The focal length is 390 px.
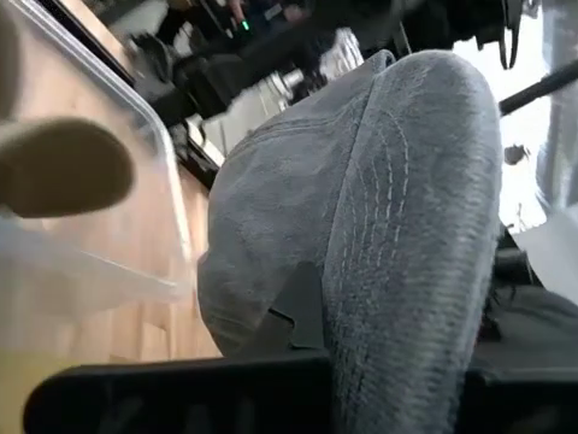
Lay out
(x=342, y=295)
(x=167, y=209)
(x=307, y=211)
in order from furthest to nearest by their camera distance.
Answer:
1. (x=167, y=209)
2. (x=307, y=211)
3. (x=342, y=295)

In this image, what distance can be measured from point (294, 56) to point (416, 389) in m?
0.629

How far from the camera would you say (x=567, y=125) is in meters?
3.130

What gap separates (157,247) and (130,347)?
0.166 metres

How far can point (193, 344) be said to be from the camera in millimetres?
508

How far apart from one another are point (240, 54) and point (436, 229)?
0.643 m

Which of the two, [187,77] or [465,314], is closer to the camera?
[465,314]

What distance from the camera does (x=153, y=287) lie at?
9.66 inches

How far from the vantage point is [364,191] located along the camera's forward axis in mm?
84

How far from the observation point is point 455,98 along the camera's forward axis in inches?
2.93

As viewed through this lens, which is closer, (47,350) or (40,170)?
(40,170)

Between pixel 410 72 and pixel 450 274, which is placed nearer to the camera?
pixel 450 274

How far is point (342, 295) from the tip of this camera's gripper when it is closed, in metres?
0.029

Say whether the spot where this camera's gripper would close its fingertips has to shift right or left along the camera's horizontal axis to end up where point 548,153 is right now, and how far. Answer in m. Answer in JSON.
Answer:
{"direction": "right", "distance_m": 2.413}

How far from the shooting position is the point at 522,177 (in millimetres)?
3892

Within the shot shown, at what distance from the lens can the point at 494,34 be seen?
0.292 meters

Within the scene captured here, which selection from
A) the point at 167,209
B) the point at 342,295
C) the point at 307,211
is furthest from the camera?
the point at 167,209

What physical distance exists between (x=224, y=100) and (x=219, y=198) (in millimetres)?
529

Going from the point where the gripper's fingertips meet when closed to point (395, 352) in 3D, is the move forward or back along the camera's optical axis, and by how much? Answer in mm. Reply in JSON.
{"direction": "back", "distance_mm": 46}

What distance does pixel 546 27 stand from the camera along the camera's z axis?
8.787 ft

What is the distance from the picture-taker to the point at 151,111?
35.9 centimetres

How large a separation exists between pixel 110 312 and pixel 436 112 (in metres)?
0.410

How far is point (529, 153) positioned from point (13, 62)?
438.3 cm

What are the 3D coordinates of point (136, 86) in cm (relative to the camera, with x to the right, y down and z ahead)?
(-25.7, -22.2, 68.0)

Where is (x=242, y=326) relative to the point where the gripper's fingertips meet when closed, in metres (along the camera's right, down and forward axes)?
(-0.032, 0.015, 0.018)

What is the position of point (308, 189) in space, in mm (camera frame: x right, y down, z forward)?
(6, -8, 116)

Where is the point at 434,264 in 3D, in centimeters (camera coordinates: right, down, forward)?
(2.4, 0.8, 6.3)
